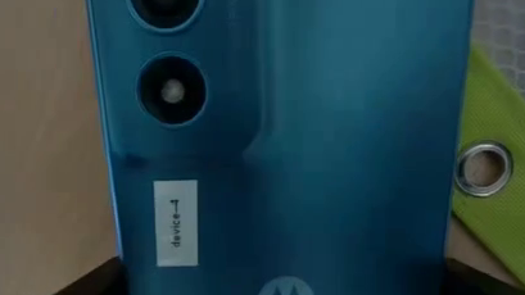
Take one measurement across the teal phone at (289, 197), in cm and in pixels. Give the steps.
Actual span ≈ 6.5 cm
Edges: (113, 197), (448, 197)
Apparent span = 448 - 113 = 335 px
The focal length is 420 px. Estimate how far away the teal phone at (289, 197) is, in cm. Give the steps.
Distance from the camera = focal length * actual span / apparent span = 420 * 6.5 / 335 = 8.1 cm
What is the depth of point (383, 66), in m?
0.07
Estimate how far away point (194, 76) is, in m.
0.07
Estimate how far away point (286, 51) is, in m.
0.07
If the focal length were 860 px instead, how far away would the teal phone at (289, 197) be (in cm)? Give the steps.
Distance from the camera = focal length * actual span / apparent span = 860 * 6.5 / 335 = 16.7 cm
